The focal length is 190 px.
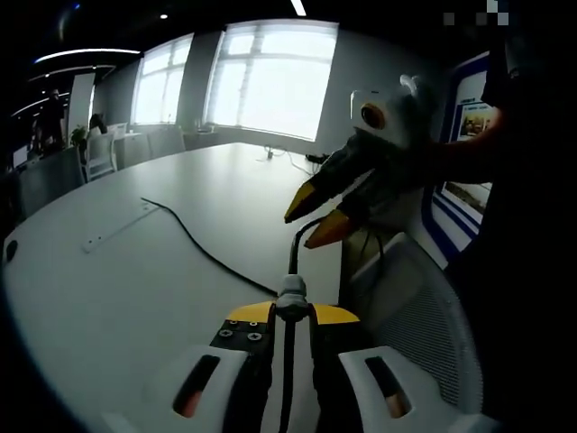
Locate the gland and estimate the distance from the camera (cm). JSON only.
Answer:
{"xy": [291, 290], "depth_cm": 12.0}

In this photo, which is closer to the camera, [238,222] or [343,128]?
[238,222]

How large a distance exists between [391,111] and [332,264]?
384mm

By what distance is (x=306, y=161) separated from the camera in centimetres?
166.7

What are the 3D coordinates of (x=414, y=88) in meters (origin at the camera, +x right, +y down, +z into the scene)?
(0.106, -0.113, 0.111)

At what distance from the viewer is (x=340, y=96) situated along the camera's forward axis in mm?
1848

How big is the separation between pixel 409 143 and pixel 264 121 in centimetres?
257.1

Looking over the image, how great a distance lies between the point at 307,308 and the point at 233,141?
2.805 meters

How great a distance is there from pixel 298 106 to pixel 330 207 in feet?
6.317

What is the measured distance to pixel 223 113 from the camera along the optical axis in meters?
2.421

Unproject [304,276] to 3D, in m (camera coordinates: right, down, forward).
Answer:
(0.026, 0.125, 0.398)

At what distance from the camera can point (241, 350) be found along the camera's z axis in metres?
0.061

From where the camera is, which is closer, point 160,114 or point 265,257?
point 265,257

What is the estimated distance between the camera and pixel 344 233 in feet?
0.564

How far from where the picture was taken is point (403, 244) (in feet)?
1.039

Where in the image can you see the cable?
[295,248]

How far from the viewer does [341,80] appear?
5.764ft

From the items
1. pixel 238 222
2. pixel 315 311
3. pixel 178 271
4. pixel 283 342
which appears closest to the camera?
pixel 315 311

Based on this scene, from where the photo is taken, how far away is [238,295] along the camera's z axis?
31.9 cm
